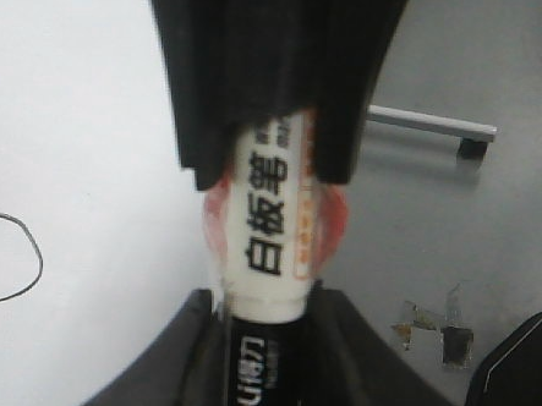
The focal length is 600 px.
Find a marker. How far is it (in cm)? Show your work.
Pixel: (274, 186)
Endpoints: (226, 309), (302, 316)
Span in pixels = sqrt((302 - 226)**2 + (316 - 309)**2) = 76 px
Actual span ~ 1.3 cm
Depth = focal length * actual span / span in pixels = 600 * 1.3 / 76 = 10.3 cm
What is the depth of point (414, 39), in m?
1.495
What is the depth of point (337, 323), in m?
0.103
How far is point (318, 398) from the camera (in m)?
0.102
